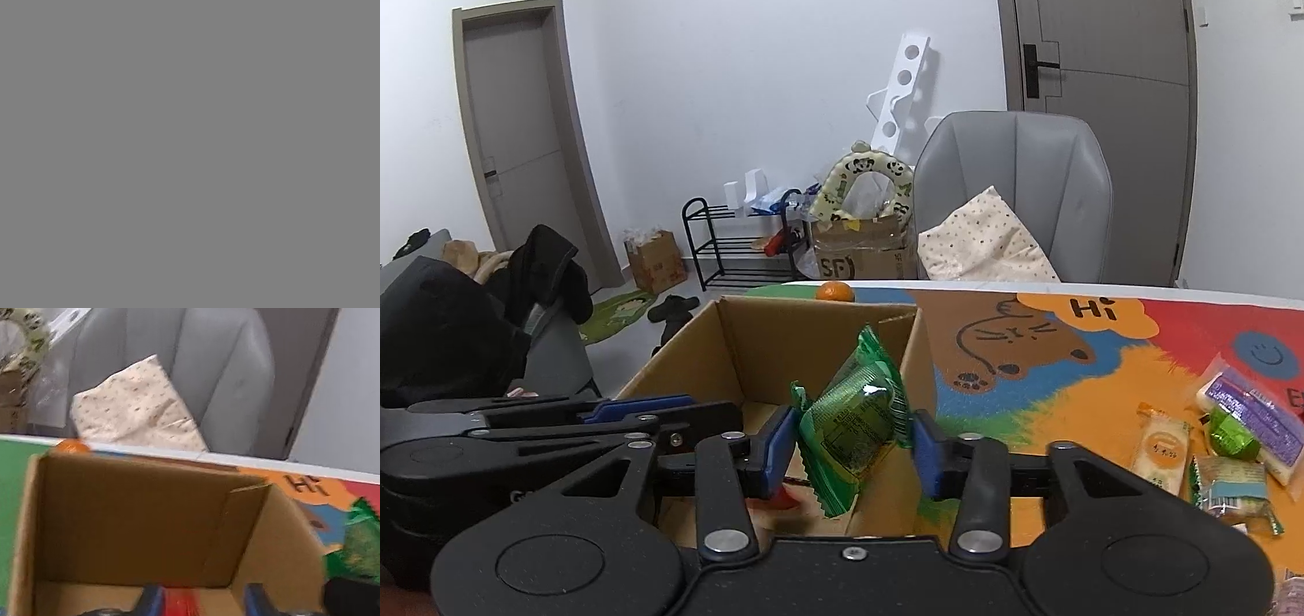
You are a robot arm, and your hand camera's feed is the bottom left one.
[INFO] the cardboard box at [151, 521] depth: 277 mm.
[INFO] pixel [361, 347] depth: 1759 mm.
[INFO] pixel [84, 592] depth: 282 mm.
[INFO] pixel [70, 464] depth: 255 mm.
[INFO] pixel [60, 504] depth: 264 mm.
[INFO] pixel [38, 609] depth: 257 mm.
